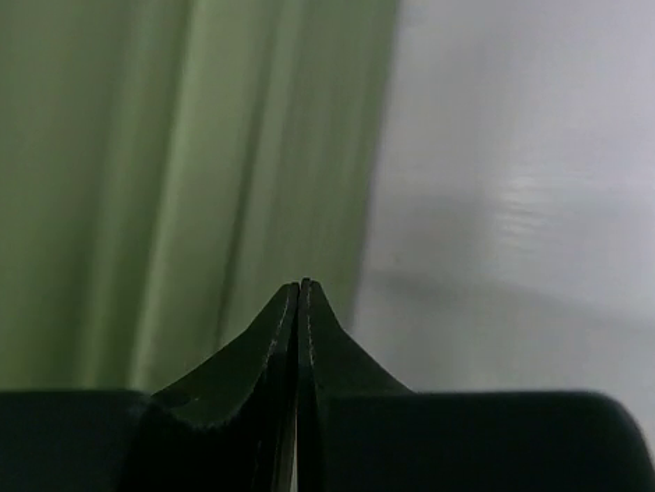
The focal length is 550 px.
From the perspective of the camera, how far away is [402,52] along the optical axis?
0.254 m

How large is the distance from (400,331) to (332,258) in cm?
4.5

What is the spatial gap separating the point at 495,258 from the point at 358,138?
0.079 meters

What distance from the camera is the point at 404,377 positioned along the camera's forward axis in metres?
0.249

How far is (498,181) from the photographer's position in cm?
23.2

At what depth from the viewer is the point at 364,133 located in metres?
0.251

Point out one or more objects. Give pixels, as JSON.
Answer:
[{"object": "green shell", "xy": [82, 120]}]

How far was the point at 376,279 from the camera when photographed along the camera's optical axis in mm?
256

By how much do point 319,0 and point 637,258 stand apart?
0.159 meters

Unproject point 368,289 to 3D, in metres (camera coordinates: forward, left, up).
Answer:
(0.258, -0.018, -0.020)

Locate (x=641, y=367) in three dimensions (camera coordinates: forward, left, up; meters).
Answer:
(0.205, -0.115, -0.044)

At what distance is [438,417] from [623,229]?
0.672ft

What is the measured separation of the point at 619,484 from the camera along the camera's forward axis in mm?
31

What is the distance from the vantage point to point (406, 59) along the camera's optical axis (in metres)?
0.253

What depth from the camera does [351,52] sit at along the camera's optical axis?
0.784 ft
